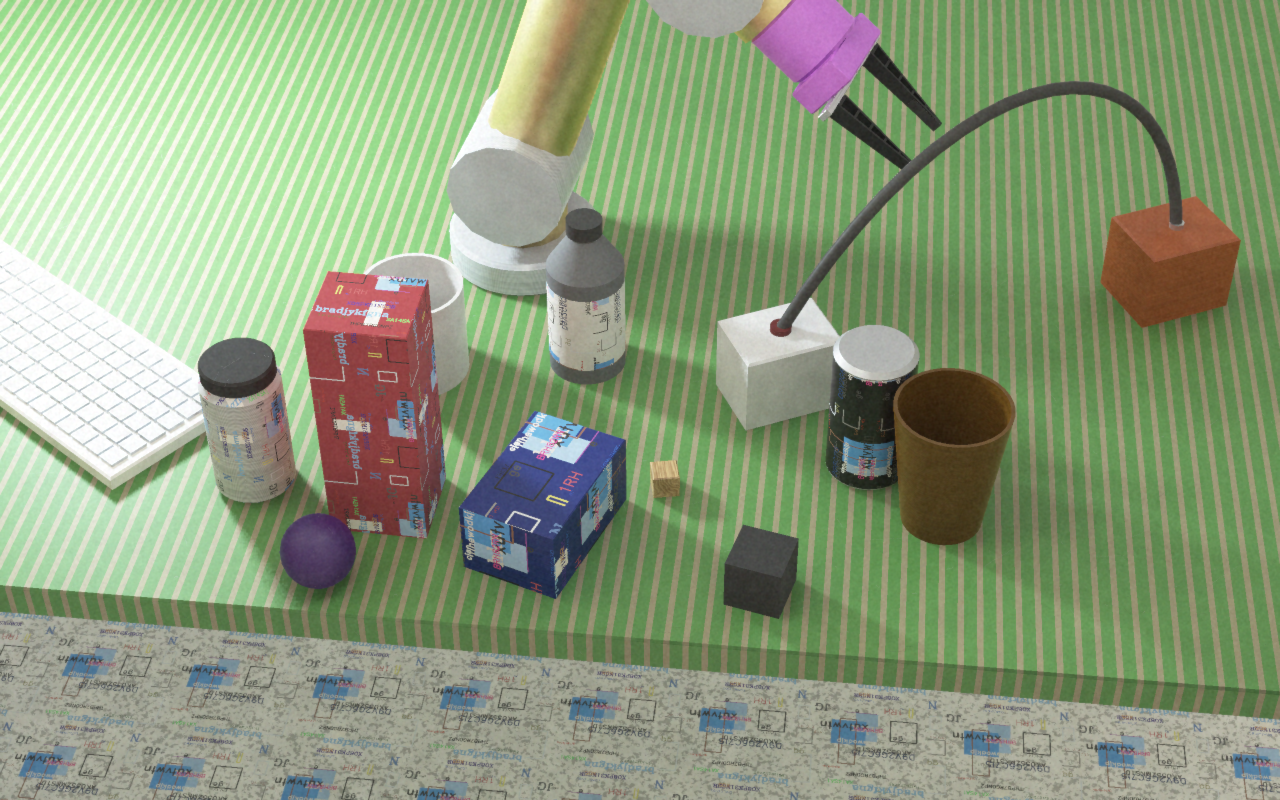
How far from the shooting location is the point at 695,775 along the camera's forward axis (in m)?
2.632

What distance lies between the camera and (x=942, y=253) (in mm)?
1906

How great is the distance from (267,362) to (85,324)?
289 mm

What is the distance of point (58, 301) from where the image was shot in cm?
183.3

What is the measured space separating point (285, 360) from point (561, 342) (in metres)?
0.242

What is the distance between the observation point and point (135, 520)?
1650mm

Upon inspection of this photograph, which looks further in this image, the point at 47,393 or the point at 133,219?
the point at 133,219

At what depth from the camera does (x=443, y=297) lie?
1.785 metres

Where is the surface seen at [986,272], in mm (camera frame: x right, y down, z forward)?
(310, -114, 1885)

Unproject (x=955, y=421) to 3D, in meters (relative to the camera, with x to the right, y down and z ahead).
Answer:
(0.244, 0.017, 1.630)

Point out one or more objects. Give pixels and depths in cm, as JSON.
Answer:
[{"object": "cube", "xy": [760, 571], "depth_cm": 154.3}, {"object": "cup", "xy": [949, 472], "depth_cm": 156.0}]

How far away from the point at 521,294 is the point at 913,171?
391 millimetres

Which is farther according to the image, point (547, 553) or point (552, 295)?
point (552, 295)

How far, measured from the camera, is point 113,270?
1.894 metres

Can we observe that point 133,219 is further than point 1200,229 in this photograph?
Yes

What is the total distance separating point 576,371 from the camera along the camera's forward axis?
5.784ft

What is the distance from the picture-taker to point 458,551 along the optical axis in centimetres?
162.2

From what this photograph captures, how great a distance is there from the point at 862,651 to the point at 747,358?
0.271 meters
